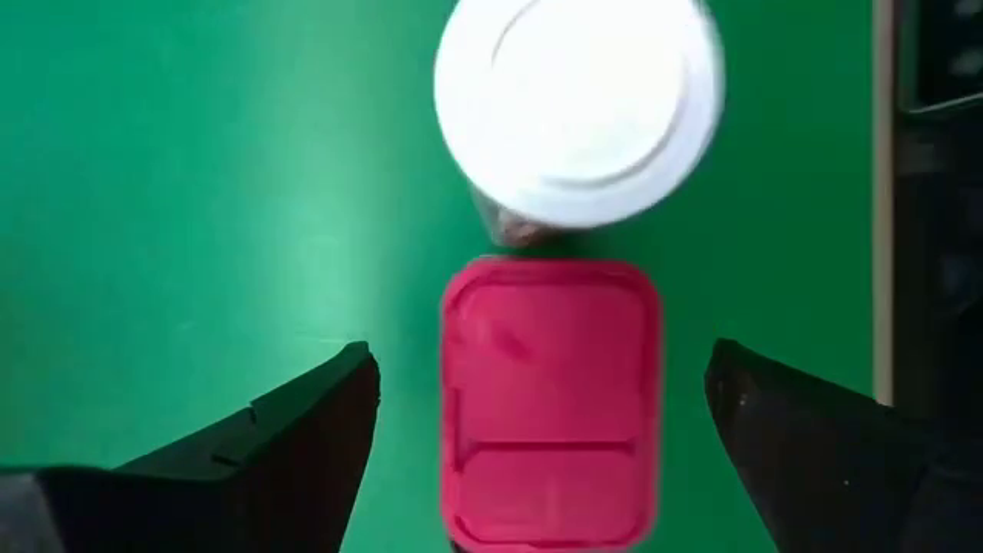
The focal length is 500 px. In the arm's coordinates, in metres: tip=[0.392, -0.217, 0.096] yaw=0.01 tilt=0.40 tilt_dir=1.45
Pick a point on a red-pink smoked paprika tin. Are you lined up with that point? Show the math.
Red-pink smoked paprika tin: pixel (549, 403)
Spot straight below the gripper: (541, 368)
Gap right in the image ≈ 0.001 m
Gap up in the image ≈ -0.007 m
Image right, in the arm's axes = (cos(yaw), sin(yaw)) = (cos(0.01), sin(0.01)) = (1.000, 0.010)
Image up, in the arm's axes = (-sin(yaw), cos(yaw)) = (-0.010, 1.000)
Move = gap right × image right + gap up × image up = 0.001 × (1.000, 0.010) + (-0.007) × (-0.010, 1.000) = (0.001, -0.007) m
Target = tip + move = (0.392, -0.217) + (0.001, -0.007) = (0.393, -0.224) m
Length of the move = √(0.001² + (-0.007)²) = 0.007 m
Lined up (within 0.02 m)? 0.007 < 0.02, so yes
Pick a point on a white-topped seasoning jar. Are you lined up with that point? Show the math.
White-topped seasoning jar: pixel (579, 105)
Spot straight below the gripper: (541, 368)
Gap right in the image ≈ 0.002 m
Gap up in the image ≈ 0.047 m
Image right, in the arm's axes = (cos(yaw), sin(yaw)) = (cos(0.01), sin(0.01)) = (1.000, 0.010)
Image up, in the arm's axes = (-sin(yaw), cos(yaw)) = (-0.010, 1.000)
Move = gap right × image right + gap up × image up = 0.002 × (1.000, 0.010) + 0.047 × (-0.010, 1.000) = (0.002, 0.047) m
Target = tip + move = (0.392, -0.217) + (0.002, 0.047) = (0.394, -0.170) m
Length of the move = √(0.002² + 0.047²) = 0.047 m
Lined up (within 0.02 m)? 0.047 ≥ 0.02, so no
